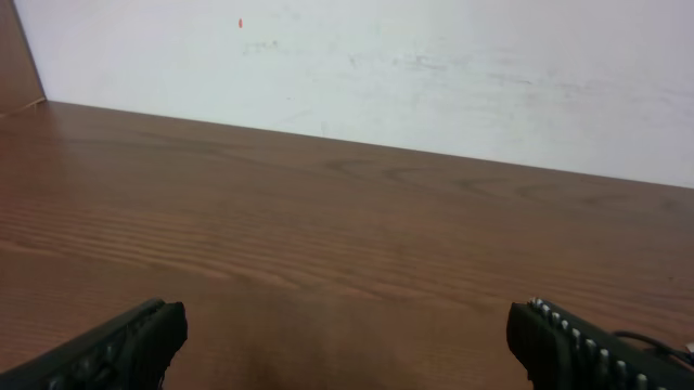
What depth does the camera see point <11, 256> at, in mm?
315 millimeters.
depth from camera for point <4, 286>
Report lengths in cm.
28.7 centimeters.
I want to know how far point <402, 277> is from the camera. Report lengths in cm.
35.1 centimeters.
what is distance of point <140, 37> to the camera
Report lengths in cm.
55.7 centimeters.
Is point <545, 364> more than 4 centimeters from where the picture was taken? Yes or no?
Yes.
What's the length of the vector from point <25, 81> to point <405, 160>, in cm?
64.6 centimeters.
